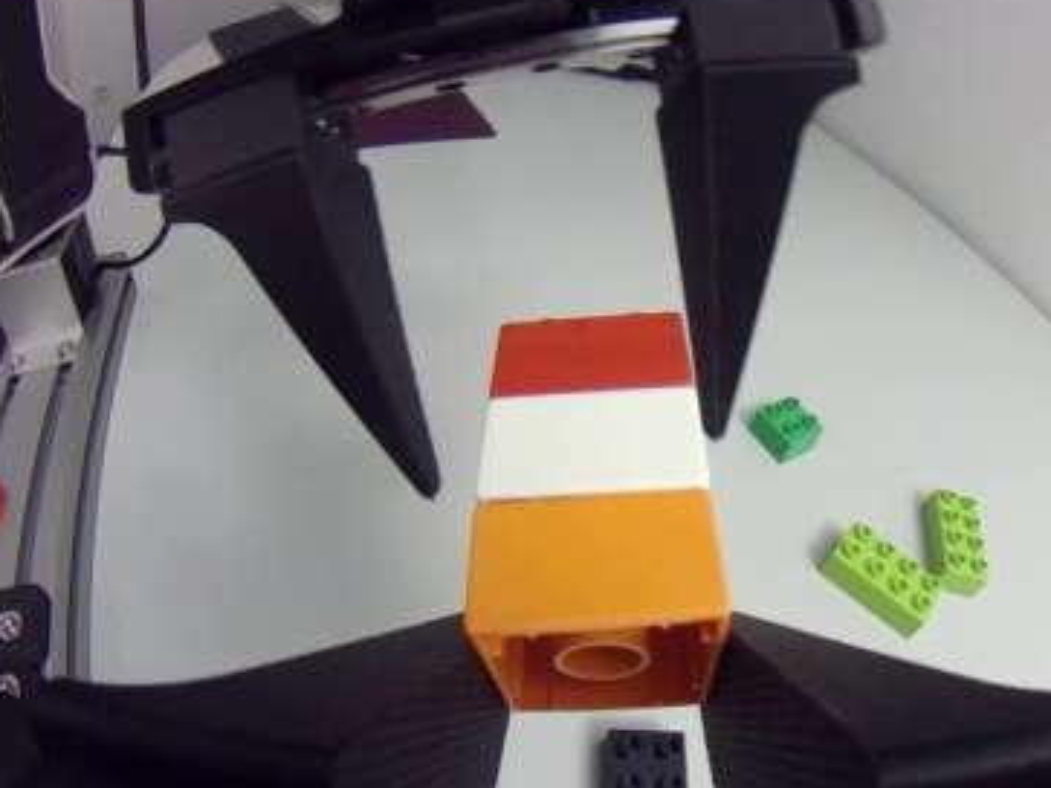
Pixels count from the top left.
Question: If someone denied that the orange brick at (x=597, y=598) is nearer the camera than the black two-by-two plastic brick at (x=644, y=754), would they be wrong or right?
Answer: wrong

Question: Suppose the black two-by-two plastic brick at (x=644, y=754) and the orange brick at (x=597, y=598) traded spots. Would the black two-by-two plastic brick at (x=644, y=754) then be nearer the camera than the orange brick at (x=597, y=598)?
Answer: yes

